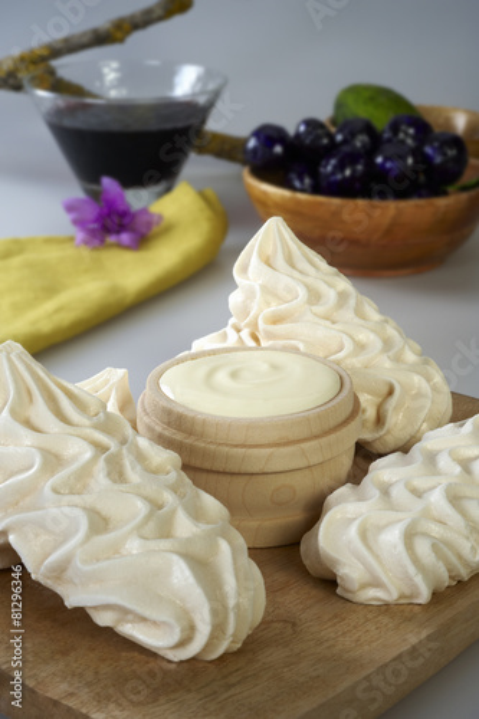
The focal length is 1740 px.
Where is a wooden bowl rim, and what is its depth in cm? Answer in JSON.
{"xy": [246, 420], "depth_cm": 55.7}
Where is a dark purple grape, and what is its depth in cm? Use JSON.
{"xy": [345, 173], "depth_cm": 83.9}
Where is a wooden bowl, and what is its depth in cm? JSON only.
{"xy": [259, 455], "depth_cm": 55.7}
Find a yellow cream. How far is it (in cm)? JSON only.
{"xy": [251, 383], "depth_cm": 58.0}
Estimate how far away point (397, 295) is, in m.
0.867
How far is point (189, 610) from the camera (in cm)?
50.4
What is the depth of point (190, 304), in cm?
86.3
